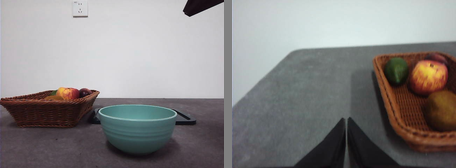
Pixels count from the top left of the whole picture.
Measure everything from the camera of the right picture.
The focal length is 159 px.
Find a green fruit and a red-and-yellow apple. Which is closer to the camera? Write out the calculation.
Green fruit: at (396, 70), depth ≈ 36.1 cm
Red-and-yellow apple: at (428, 76), depth ≈ 30.7 cm
Comparison: 30.7 < 36.1
Closer: red-and-yellow apple
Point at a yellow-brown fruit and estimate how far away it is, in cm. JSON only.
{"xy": [442, 110], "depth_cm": 24.2}
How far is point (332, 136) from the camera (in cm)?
9.2
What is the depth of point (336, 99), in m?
0.368
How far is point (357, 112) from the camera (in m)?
0.327
